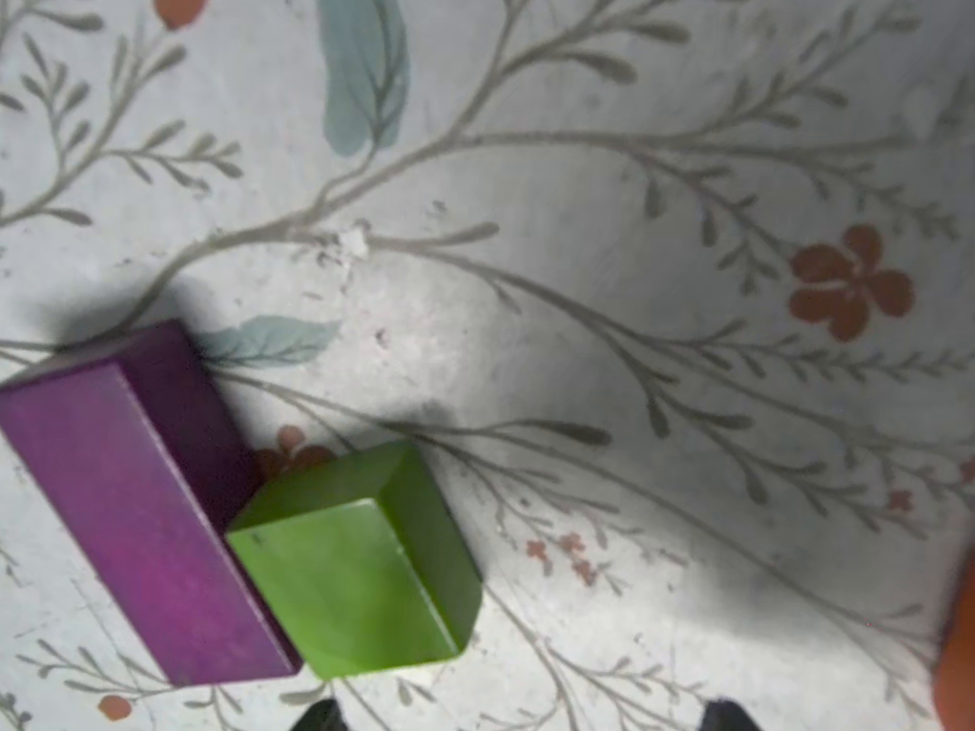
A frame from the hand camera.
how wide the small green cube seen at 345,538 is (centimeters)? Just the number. 3.2
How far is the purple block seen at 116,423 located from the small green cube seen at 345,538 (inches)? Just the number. 1.4
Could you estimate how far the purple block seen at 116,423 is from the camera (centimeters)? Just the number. 9.3
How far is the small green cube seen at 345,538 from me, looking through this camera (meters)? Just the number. 0.095
